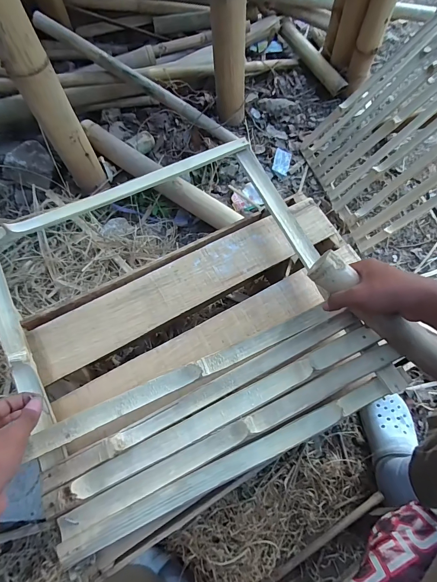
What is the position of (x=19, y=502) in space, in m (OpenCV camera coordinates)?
(-0.385, 0.408, 0.619)

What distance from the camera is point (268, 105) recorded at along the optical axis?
1.183m

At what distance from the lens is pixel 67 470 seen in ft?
1.328

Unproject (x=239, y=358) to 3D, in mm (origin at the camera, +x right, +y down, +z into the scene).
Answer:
(29, 96, 459)

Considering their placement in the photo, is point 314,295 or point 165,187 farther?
point 165,187

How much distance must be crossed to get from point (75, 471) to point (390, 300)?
0.438 meters

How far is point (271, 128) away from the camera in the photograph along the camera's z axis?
45.93 inches

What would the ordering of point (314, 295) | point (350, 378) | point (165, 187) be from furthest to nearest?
point (165, 187), point (314, 295), point (350, 378)

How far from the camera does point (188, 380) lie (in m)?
0.446

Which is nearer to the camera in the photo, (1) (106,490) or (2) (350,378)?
(1) (106,490)

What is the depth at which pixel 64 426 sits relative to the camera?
0.423m

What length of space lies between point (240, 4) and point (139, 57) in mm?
450

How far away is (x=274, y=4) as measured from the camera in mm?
1284

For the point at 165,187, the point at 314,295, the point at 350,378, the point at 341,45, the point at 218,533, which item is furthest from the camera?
the point at 341,45

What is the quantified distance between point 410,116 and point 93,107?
39.90 inches

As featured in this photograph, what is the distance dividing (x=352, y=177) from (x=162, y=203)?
0.611 m

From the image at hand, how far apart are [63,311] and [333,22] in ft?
4.258

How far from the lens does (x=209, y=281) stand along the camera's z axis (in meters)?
0.554

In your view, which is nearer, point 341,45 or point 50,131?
point 50,131

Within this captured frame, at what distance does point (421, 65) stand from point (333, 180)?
352 millimetres

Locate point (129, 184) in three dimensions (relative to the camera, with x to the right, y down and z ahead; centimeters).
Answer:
(-15.2, -18.3, 55.0)

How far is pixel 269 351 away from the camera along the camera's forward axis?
18.26 inches

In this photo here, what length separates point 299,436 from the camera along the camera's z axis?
1.418ft
